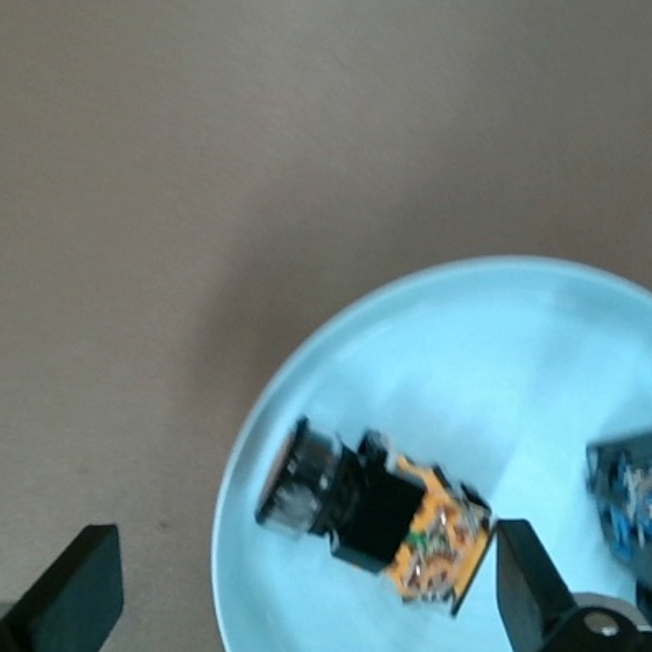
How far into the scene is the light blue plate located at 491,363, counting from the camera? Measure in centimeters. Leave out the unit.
21.5
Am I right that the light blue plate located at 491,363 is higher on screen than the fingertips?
yes
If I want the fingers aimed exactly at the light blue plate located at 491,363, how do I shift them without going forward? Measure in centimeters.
5.7 right, then 3.5 up
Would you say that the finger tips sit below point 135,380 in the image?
yes
